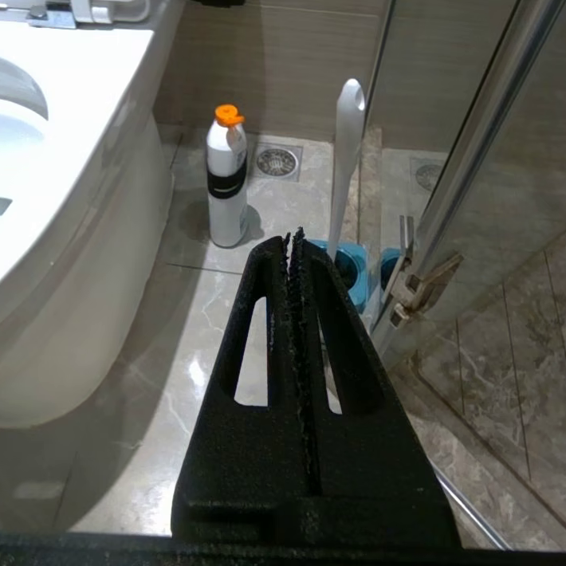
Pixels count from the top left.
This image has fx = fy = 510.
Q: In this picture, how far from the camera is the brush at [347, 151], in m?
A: 0.510 metres
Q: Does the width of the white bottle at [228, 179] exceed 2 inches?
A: yep
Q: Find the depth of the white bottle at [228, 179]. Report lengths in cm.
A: 79.2 centimetres
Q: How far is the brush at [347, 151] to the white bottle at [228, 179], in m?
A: 0.308 metres
